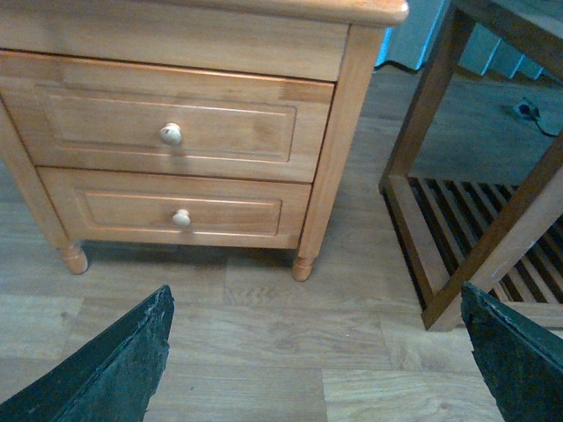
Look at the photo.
The depth of the surface at [419, 375] is 59.1 centimeters.
In the real scene, the surface at [181, 144] and the brown slatted rack located at [454, 220] are separated by 64.0 centimeters, point to point.
In the real scene, the surface at [362, 47] and the surface at [333, 148] are separated by 12.8 centimeters, point to point.
Along the camera's viewing axis, the brown slatted rack located at [454, 220] is 80.3 centimeters out.
Of the pair the surface at [362, 47] and the surface at [447, 234], the one farther out is the surface at [447, 234].
Looking through the camera, the surface at [181, 144] is about 45.3 centimeters away.
The z-distance from the camera to the surface at [333, 148] is 45.9 centimeters.
